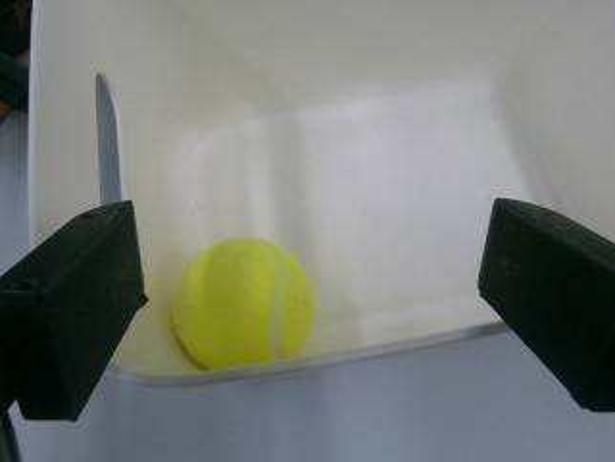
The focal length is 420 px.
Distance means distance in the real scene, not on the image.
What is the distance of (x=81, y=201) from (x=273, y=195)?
0.146 metres

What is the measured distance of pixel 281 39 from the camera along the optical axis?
0.771 feet

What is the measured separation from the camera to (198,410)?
21.8 centimetres

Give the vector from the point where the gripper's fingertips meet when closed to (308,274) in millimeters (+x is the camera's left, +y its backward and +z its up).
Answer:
(2, -133, -19)

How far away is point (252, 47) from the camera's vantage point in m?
0.235

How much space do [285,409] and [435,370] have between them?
8.4 centimetres

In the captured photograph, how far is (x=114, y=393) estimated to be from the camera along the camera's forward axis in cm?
22.0

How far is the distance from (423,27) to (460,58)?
0.039 meters

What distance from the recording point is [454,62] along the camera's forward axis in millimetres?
274

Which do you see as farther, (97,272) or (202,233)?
(202,233)

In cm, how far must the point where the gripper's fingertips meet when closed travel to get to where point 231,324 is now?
11.5

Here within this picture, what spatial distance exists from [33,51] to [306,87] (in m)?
0.172

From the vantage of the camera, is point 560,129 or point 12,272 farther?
point 560,129

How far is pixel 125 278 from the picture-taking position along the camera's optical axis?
0.284 feet

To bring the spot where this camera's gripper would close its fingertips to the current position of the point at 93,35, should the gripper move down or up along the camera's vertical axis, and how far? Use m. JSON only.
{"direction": "up", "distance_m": 0.085}

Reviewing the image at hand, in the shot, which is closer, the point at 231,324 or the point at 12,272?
the point at 12,272

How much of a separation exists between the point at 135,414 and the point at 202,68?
0.635 ft

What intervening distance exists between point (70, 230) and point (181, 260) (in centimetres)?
16.2

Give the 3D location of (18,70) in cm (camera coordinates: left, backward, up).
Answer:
(13.1, -18.0, 7.3)

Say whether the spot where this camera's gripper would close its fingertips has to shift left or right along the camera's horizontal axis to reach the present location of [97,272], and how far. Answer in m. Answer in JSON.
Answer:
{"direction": "left", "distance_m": 0.041}

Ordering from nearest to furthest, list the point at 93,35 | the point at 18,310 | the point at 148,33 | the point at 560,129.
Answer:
the point at 18,310 < the point at 93,35 < the point at 148,33 < the point at 560,129

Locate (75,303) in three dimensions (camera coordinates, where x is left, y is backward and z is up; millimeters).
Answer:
(39, -68, -12)

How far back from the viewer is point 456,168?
0.274m

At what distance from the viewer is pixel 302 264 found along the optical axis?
24.7 centimetres

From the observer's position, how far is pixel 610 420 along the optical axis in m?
0.227

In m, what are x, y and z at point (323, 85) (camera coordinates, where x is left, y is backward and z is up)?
(-0.010, -0.268, 0.093)

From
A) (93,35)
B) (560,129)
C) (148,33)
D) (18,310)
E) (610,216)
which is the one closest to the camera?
(18,310)
